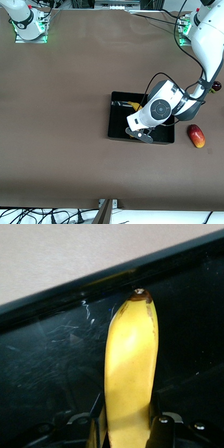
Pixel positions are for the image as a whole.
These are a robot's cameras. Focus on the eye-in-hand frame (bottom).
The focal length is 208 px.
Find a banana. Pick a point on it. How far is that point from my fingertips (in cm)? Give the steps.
Where the fingertips would meet: at (129, 404), depth ≈ 16.4 cm
Banana: at (130, 371), depth ≈ 12.7 cm
Forward = object depth − fingertip depth = 12.7 − 16.4 = -3.7 cm
Right of the fingertips ≈ 0.4 cm
Down from the fingertips ≈ -3.4 cm
Total distance = √(forward² + right² + down²) = √((-3.7)² + 0.4² + (-3.4)²) = 5.0 cm
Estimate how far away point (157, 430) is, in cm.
10.7
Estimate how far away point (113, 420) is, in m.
0.13
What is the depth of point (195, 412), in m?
0.23
